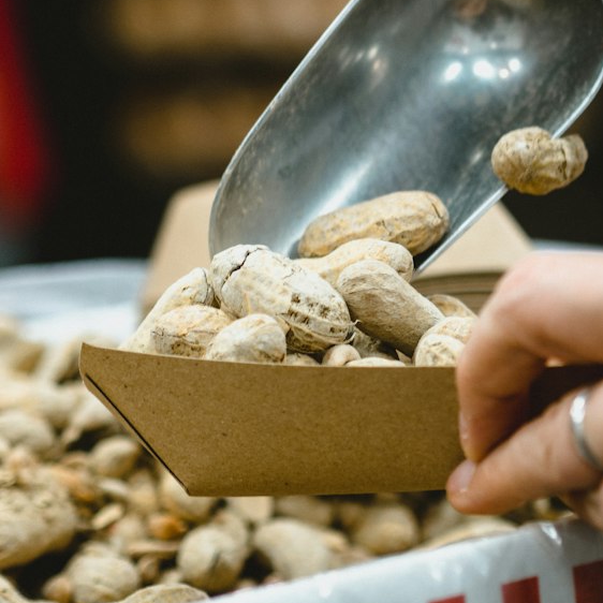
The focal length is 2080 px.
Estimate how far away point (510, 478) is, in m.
0.505
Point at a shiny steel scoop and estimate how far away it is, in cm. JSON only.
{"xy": [437, 69], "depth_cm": 65.6}
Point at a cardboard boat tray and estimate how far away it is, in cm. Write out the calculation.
Pixel: (299, 403)
Edge pixels: (106, 403), (587, 369)
Size in pixels = sqrt((587 - 106)**2 + (403 - 369)**2) = 482 px
Real size ~ 12.1 cm
Distance = focal length * real size / size in pixels = 2080 * 12.1 / 482 = 52.2 cm
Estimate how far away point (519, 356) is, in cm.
49.5
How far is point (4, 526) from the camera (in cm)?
56.7
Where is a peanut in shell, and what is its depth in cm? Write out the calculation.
Pixel: (380, 223)
Edge pixels: (303, 234), (446, 212)
Size in pixels = sqrt((446 - 303)**2 + (234 - 212)**2) = 145 px
Real size ~ 4.3 cm
Distance = focal length * real size / size in pixels = 2080 * 4.3 / 145 = 61.7 cm
